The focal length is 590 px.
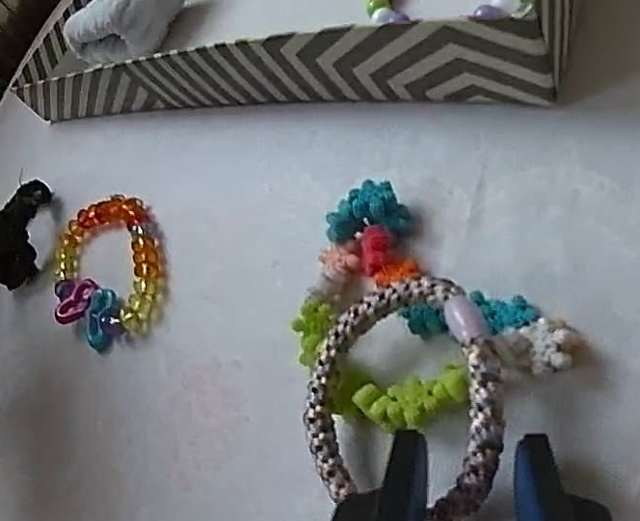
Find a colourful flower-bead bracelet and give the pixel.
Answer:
(393, 305)

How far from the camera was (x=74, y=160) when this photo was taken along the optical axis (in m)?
0.306

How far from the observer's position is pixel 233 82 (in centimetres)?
22.1

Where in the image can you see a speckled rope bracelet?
(484, 422)

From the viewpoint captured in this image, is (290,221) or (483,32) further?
(290,221)

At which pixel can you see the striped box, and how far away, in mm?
(316, 73), 194 mm

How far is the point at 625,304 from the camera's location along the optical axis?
0.125 metres

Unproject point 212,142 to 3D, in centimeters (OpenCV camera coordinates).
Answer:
(-4.6, -4.8, 23.9)

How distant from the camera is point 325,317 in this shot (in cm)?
15.9

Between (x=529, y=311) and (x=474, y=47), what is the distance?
0.073m

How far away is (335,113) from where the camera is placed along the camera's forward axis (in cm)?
20.7

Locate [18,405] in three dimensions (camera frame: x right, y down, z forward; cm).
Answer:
(-14.0, 6.1, 23.7)

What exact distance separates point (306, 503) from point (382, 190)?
0.285 feet

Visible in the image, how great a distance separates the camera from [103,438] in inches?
7.77

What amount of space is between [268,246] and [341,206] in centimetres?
3.6

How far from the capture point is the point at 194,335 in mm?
193

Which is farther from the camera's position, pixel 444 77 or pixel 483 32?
pixel 444 77

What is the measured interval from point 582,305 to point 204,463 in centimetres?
11.7

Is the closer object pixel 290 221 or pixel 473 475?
pixel 473 475

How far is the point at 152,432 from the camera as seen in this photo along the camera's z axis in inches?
7.30
